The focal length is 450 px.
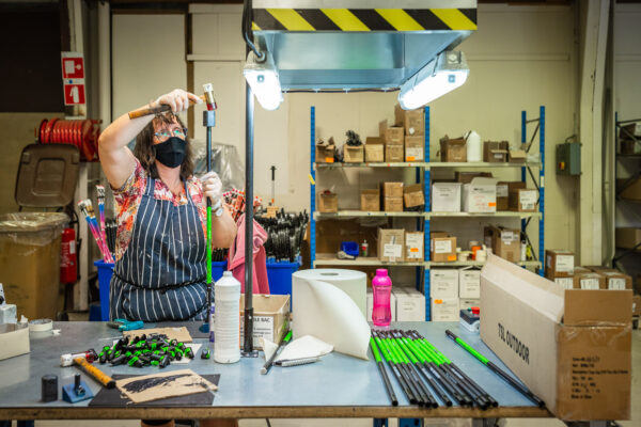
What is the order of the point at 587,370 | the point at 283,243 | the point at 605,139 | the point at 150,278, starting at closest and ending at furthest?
the point at 587,370 → the point at 150,278 → the point at 283,243 → the point at 605,139

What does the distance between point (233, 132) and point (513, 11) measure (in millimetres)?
3111

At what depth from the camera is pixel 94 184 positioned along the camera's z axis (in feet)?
14.9

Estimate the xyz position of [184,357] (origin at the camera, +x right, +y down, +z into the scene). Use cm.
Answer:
(-43, 46, 143)

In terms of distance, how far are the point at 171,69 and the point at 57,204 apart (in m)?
1.72

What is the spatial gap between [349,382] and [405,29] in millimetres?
998

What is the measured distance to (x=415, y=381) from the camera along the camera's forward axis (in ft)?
3.99

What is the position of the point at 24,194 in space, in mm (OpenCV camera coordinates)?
(-2666, -168, 4047)

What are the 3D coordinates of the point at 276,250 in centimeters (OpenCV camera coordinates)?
(-35, 29, 360)

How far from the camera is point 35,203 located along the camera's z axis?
159 inches

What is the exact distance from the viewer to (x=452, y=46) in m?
1.42

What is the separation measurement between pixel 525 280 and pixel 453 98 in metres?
3.63

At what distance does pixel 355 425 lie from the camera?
2643 mm

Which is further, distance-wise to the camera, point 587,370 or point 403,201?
point 403,201

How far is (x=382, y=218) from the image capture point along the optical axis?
4.56 metres

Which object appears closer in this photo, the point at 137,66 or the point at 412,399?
the point at 412,399

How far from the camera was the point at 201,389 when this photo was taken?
3.89 feet

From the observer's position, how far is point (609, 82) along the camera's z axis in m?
4.57

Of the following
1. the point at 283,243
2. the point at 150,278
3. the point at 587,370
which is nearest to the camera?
the point at 587,370

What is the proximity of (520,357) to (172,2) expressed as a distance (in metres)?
4.68

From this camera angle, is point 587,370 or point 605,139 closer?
point 587,370

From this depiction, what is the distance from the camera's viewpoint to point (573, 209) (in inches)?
184

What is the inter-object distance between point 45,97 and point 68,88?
0.64m
